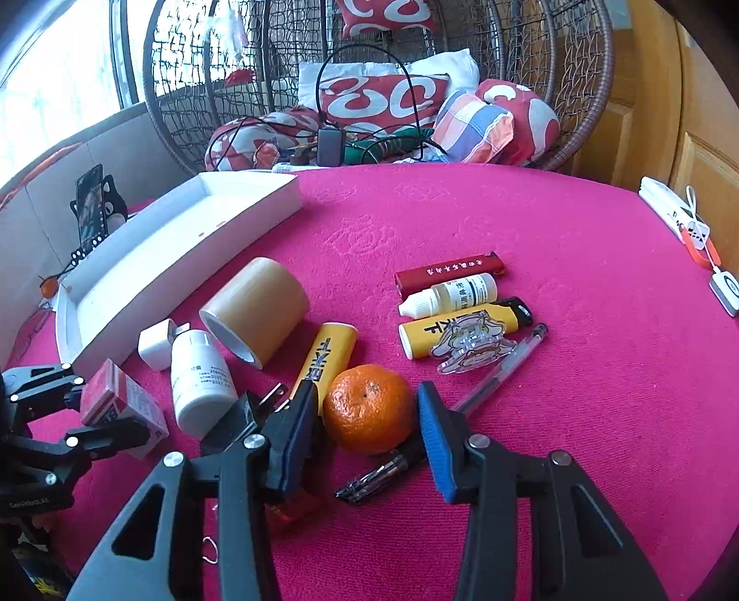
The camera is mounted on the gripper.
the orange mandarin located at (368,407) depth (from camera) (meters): 0.105
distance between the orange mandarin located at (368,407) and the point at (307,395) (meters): 0.024
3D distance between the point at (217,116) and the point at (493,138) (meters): 0.661
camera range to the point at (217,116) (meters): 0.534
